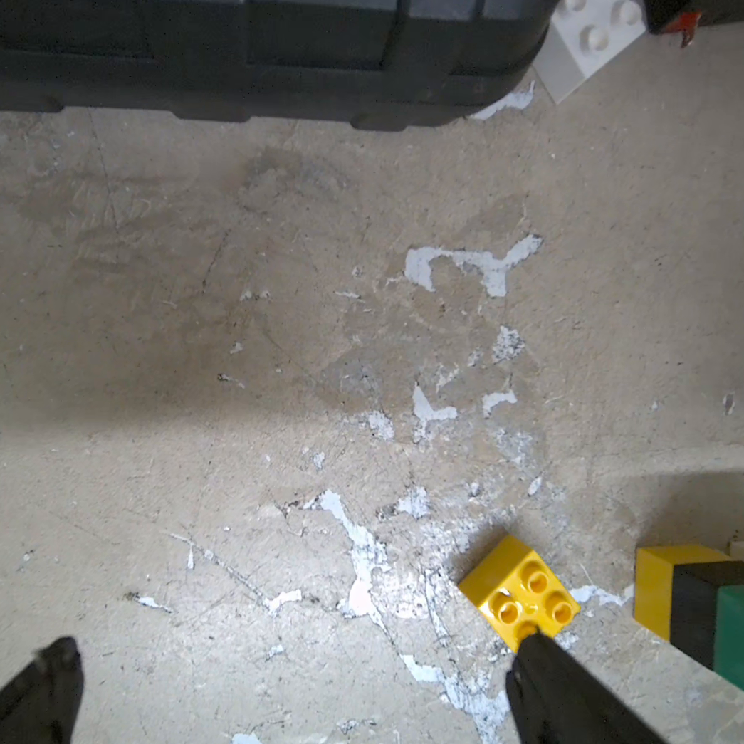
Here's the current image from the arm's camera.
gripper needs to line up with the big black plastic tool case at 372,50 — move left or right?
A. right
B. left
A. right
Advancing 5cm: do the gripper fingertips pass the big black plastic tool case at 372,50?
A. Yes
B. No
B. No
